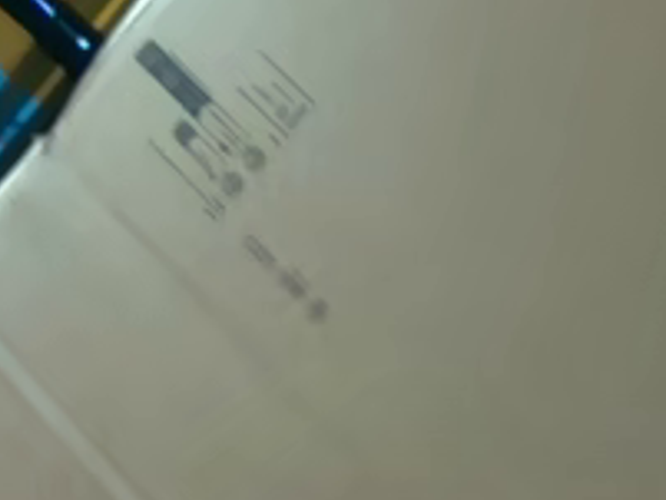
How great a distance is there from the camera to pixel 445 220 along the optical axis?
694mm

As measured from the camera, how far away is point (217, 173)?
0.742 metres

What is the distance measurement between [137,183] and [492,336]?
0.268 m

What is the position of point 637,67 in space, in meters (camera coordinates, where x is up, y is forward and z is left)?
(0.114, 0.653, -0.190)

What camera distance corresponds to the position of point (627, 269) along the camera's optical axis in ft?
2.167

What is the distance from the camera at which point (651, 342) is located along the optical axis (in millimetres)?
658

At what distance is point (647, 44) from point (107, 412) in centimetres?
44.1

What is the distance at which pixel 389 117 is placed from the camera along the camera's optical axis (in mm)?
703

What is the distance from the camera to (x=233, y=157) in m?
0.739

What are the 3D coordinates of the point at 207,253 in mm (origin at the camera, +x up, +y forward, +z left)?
(0, 747, 85)

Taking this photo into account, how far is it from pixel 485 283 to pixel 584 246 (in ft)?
0.220

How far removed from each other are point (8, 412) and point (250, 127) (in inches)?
10.65

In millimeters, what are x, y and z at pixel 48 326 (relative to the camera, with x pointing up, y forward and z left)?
(-51, 786, 201)

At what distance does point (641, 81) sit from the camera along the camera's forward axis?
65.3 centimetres

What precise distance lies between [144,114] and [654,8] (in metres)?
0.355

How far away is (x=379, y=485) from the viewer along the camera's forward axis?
0.713 m

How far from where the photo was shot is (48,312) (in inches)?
30.92
